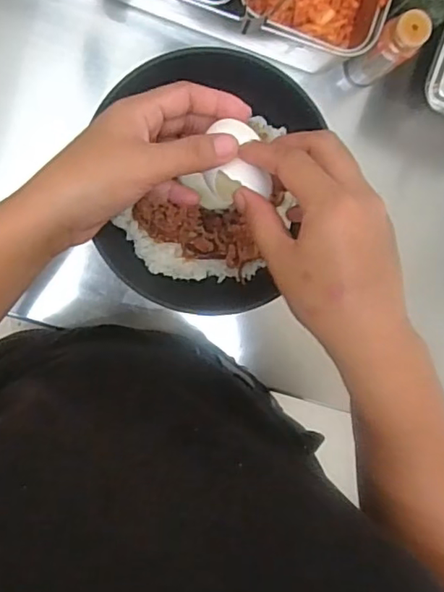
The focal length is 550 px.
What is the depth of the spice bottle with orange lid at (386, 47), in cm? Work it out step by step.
Endpoints: (425, 11), (350, 86)
Actual size ≈ 8.4 cm
Size in the image = √((425 - 350)² + (86 - 11)²) = 106 px
Distance from the camera = focal length · actual size / size in the image = 550 · 8.4 / 106 = 43.6 cm
